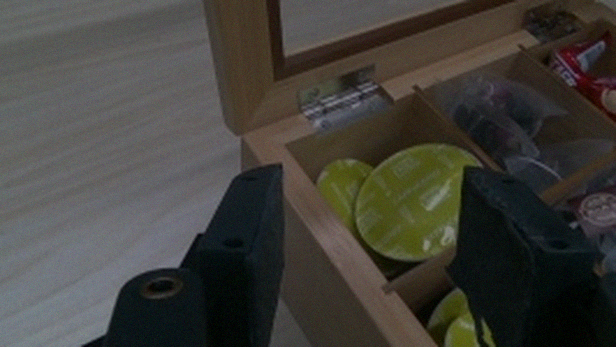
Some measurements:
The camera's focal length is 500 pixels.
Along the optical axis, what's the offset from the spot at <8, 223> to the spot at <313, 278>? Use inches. -2.4 inches
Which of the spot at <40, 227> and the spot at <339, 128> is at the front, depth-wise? the spot at <339, 128>
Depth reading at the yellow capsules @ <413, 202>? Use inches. 7.5 inches
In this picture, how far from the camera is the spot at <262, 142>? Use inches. 7.5 inches
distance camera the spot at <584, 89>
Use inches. 9.0 inches
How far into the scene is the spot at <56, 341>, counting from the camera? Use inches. 8.4 inches
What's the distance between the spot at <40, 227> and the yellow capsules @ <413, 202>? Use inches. 7.0 inches
